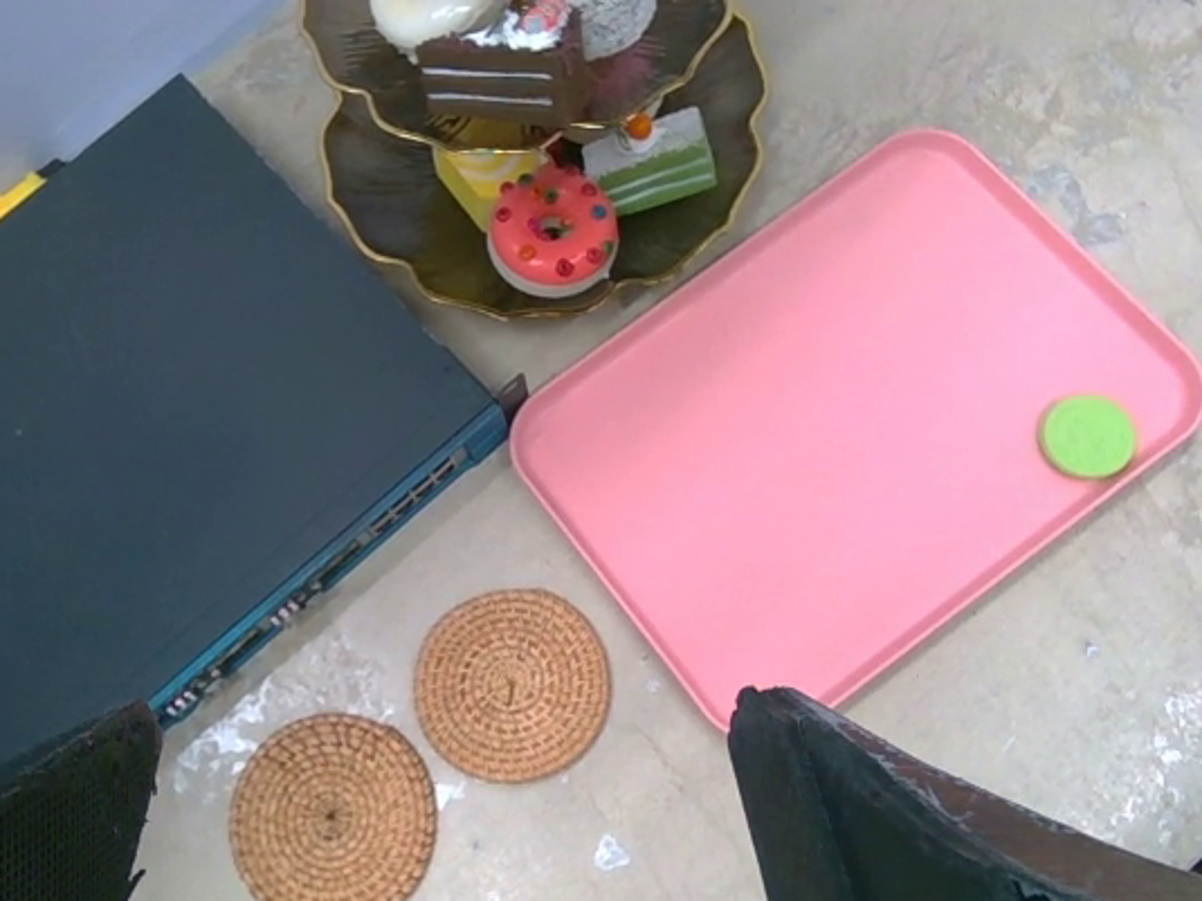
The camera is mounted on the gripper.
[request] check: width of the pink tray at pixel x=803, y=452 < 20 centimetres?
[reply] No.
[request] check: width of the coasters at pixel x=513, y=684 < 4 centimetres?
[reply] No.
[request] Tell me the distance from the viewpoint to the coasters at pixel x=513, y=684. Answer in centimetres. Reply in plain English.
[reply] The camera is separated from the coasters at pixel x=513, y=684 by 49.1 centimetres.
